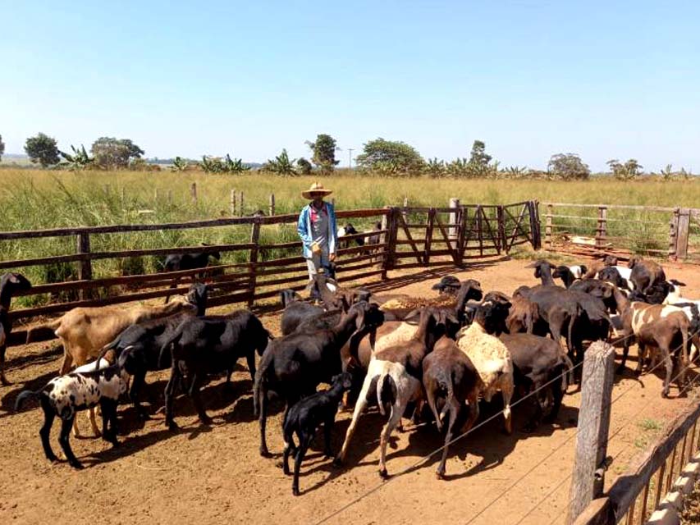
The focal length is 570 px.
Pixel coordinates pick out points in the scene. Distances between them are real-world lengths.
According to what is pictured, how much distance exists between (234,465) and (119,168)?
33460 millimetres

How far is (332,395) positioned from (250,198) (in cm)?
2102

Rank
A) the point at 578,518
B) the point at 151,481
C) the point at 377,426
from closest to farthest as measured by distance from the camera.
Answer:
the point at 578,518 < the point at 151,481 < the point at 377,426

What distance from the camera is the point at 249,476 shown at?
517 cm

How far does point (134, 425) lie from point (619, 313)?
680 centimetres

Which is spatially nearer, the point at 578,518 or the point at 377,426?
the point at 578,518

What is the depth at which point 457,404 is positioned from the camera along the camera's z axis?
17.5 feet

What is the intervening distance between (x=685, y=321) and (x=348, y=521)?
5.00m

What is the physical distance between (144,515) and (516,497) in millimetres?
3084

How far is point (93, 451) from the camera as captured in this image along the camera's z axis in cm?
558

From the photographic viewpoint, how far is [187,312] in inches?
284

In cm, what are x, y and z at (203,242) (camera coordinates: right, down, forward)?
(-359, -49, 1382)

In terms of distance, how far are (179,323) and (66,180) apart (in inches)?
593

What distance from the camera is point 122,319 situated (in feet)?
22.9

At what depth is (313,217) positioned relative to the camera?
9530 mm

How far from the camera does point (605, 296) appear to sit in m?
8.57

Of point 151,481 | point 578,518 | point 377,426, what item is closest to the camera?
point 578,518

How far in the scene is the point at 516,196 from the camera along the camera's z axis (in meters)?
28.1

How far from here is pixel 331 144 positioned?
6547cm

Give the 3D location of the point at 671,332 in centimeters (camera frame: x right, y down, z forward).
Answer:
(395, 86, 704)

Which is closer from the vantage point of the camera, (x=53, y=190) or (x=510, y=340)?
(x=510, y=340)

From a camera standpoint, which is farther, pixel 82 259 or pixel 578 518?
pixel 82 259

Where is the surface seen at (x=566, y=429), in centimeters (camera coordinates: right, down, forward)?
(230, 177, 607)
